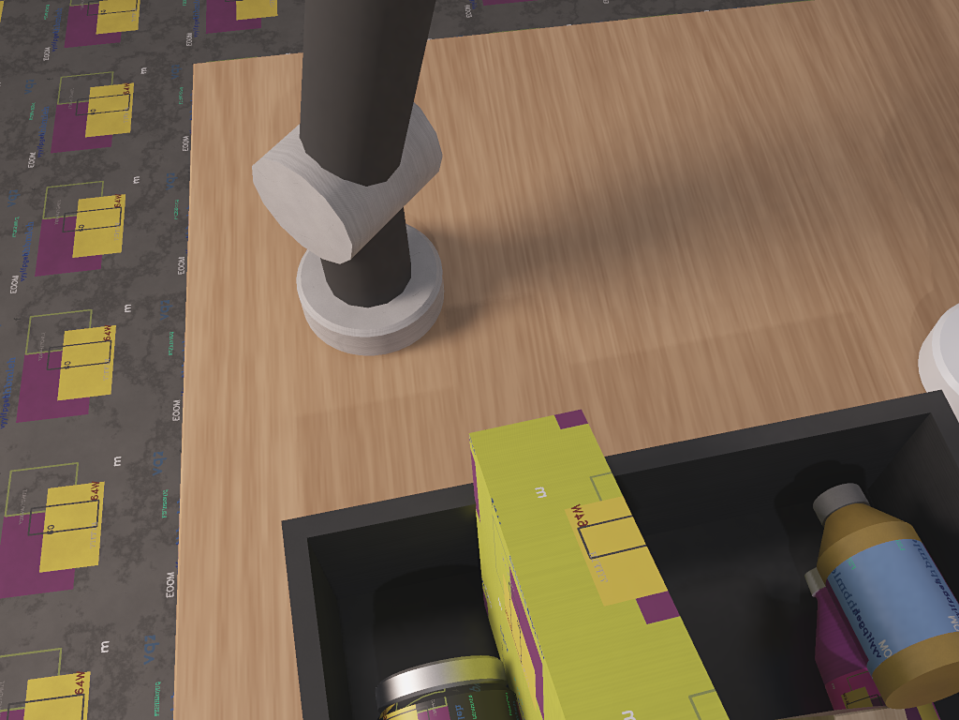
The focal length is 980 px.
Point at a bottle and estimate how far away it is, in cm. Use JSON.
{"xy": [889, 599], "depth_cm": 52.1}
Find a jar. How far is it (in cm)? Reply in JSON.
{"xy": [449, 692], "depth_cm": 51.5}
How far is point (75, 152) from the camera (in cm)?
205.9
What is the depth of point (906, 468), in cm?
62.4
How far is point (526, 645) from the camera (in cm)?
46.7
